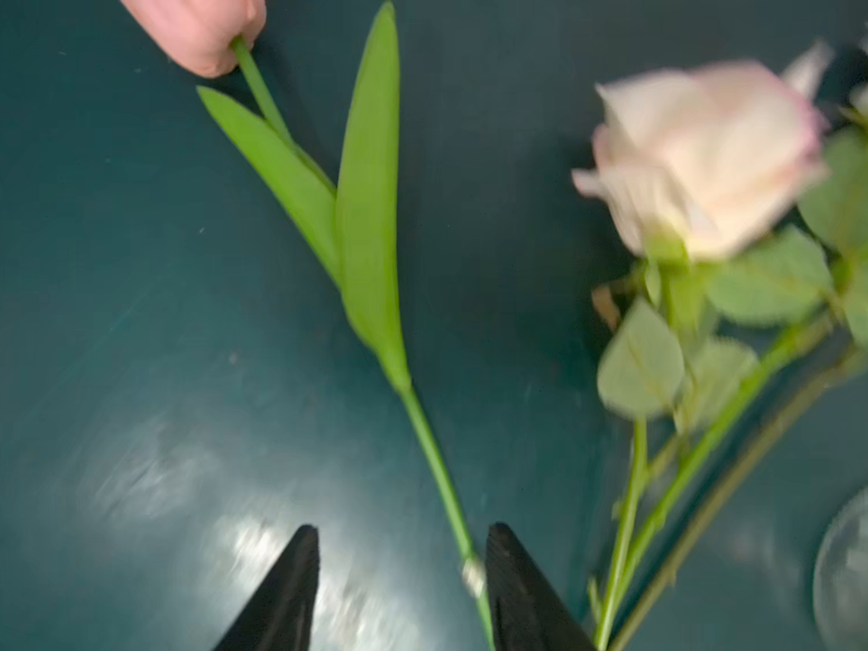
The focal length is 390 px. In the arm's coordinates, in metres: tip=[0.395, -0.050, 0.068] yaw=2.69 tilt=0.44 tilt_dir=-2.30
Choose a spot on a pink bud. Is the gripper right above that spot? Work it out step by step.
Pink bud: pixel (201, 30)
Spot straight below the gripper: (382, 464)
Gap right in the picture ~ -0.054 m
Gap up in the picture ~ 0.132 m
Picture right, in the arm's axes = (cos(yaw), sin(yaw)) = (cos(2.69), sin(2.69)) = (-0.900, 0.436)
Picture up, in the arm's axes = (-sin(yaw), cos(yaw)) = (-0.436, -0.900)
Move = gap right * picture right + gap up * picture up = -0.054 * (-0.900, 0.436) + 0.132 * (-0.436, -0.900) = (-0.009, -0.142) m
Target = tip + move = (0.395, -0.050) + (-0.009, -0.142) = (0.386, -0.192) m
Distance to move = sqrt((-0.009)**2 + (-0.142)**2) = 0.142 m
Lined up (within 0.02 m)? 0.142 >= 0.02, so no
